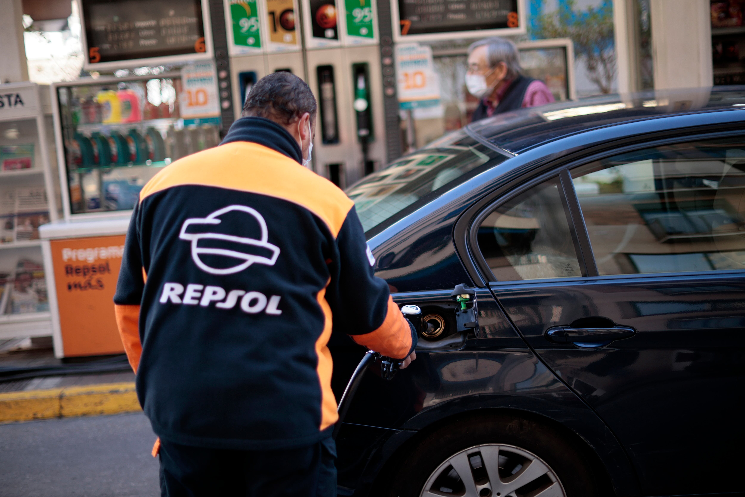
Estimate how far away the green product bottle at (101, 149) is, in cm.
506.2
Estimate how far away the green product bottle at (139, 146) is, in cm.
511.3
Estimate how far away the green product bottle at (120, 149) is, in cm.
508.6
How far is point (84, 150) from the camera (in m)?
5.023
